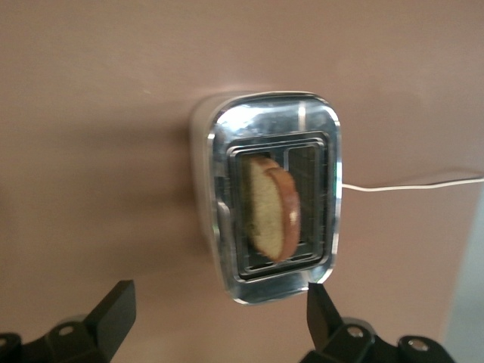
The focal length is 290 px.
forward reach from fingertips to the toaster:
0.149 metres
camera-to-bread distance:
0.289 metres
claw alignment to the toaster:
0.045 metres right; 0.105 metres up
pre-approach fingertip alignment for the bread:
0.039 metres right; 0.020 metres up
